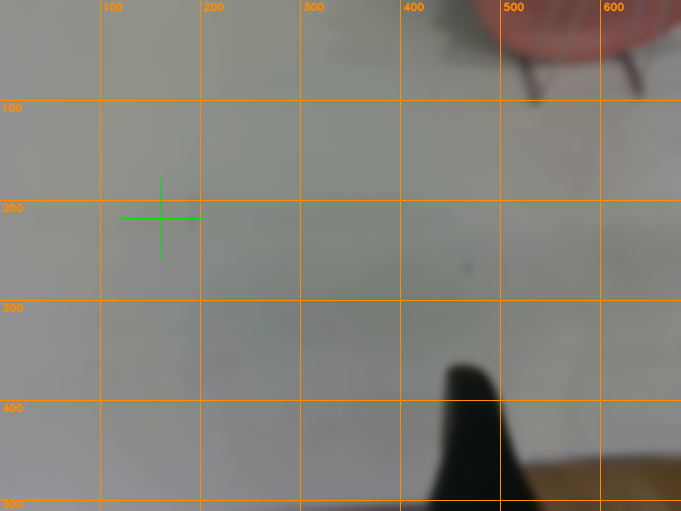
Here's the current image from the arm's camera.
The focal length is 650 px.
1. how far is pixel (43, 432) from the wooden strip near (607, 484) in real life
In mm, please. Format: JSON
{"answer_mm": 355}
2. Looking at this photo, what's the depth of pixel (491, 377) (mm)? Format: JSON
{"answer_mm": 431}
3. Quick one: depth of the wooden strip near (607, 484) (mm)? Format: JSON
{"answer_mm": 399}
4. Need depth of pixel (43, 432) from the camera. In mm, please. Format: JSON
{"answer_mm": 425}
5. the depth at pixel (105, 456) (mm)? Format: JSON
{"answer_mm": 416}
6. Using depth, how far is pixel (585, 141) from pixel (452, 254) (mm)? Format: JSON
{"answer_mm": 147}
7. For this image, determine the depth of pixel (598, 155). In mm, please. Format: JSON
{"answer_mm": 505}
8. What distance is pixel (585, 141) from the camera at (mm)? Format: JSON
{"answer_mm": 512}
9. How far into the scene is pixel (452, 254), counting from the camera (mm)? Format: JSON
{"answer_mm": 472}
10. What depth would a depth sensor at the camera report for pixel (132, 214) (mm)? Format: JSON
{"answer_mm": 496}
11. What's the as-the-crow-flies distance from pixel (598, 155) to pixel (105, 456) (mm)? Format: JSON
{"answer_mm": 411}
